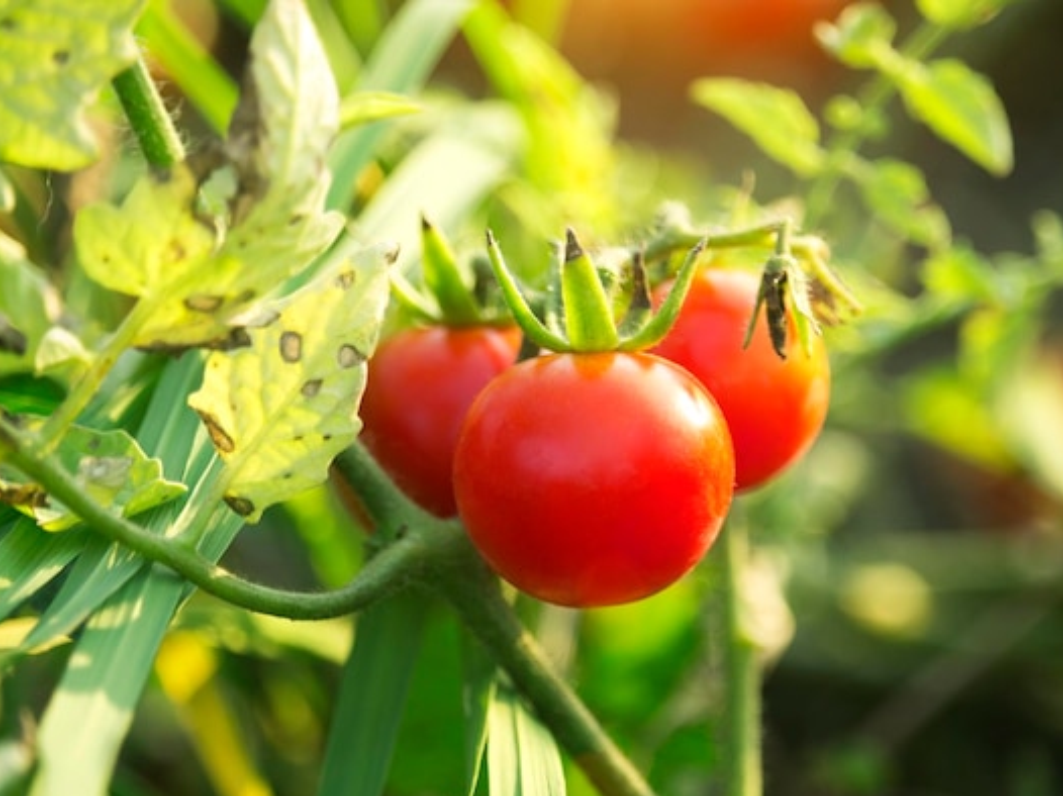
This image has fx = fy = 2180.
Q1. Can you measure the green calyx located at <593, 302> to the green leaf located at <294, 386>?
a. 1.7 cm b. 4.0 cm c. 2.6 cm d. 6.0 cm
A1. b.

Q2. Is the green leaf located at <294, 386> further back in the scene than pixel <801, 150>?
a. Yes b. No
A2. b.

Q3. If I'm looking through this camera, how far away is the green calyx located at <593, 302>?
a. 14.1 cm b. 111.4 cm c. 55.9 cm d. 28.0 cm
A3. d.

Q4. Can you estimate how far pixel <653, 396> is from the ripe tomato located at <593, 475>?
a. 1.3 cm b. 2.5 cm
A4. a.

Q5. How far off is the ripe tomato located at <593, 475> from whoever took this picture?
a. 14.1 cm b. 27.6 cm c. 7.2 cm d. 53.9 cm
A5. b.

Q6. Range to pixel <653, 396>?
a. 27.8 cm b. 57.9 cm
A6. a.

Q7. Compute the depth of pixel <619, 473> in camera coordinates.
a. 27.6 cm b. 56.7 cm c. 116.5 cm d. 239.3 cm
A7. a.

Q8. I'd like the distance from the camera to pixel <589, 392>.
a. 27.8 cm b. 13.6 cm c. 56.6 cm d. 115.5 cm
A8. a.

